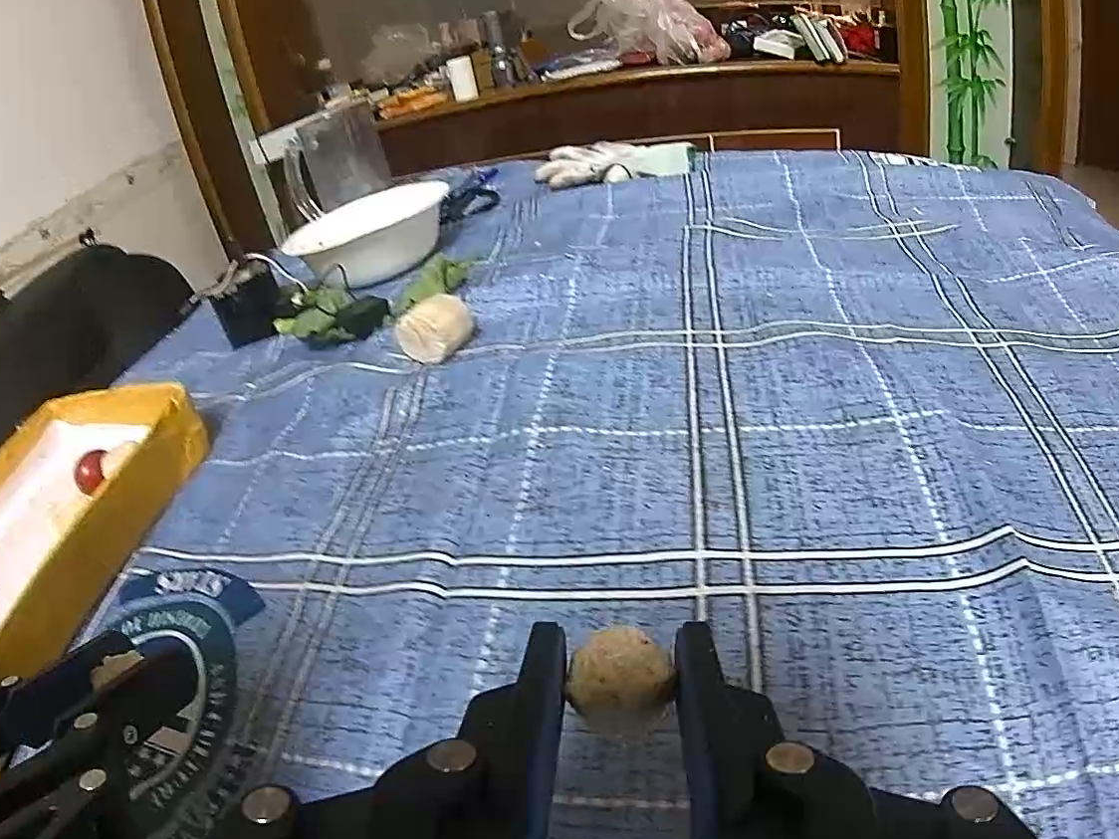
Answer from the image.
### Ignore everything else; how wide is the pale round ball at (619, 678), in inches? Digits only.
0.8

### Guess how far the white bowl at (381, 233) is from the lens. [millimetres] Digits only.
413

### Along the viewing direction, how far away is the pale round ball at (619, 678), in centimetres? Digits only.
11.0

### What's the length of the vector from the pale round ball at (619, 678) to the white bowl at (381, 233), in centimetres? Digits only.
41.9

